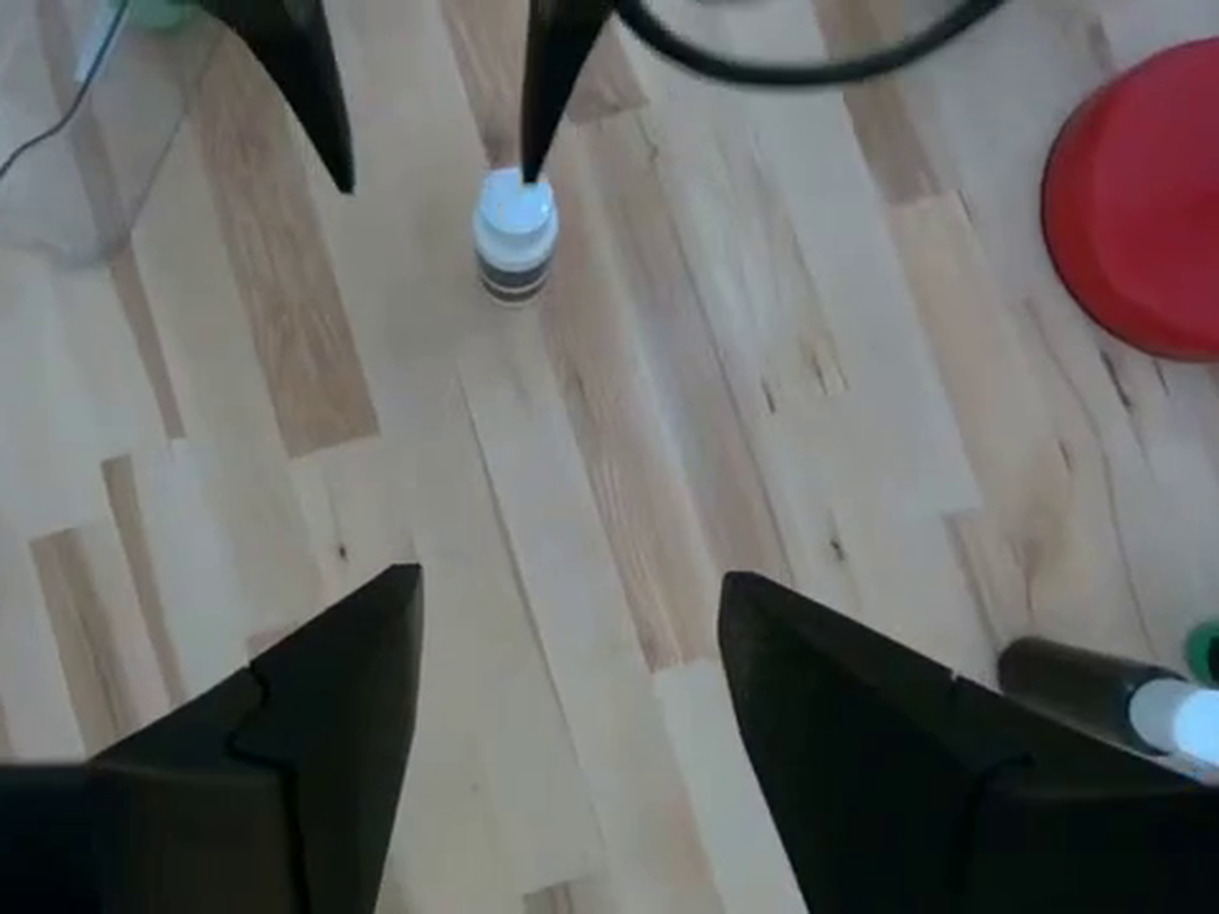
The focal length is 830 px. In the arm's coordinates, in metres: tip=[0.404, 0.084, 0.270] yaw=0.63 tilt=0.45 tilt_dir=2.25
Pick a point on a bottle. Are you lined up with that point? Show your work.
Bottle: pixel (1126, 699)
Going straight down, the gripper lands at: (536, 556)
Offset right in the image ≈ 0.222 m
Offset up in the image ≈ -0.052 m
Image right, in the arm's axes = (cos(yaw), sin(yaw)) = (cos(0.63), sin(0.63)) = (0.808, 0.589)
Image up, in the arm's axes = (-sin(yaw), cos(yaw)) = (-0.589, 0.808)
Move = offset right * image right + offset up * image up = 0.222 * (0.808, 0.589) + (-0.052) * (-0.589, 0.808) = (0.210, 0.089) m
Target = tip + move = (0.404, 0.084) + (0.210, 0.089) = (0.614, 0.173) m
Distance to move = sqrt(0.210^2 + 0.089^2) = 0.228 m
Lined up (within 0.02 m)? 0.228 >= 0.02, so no
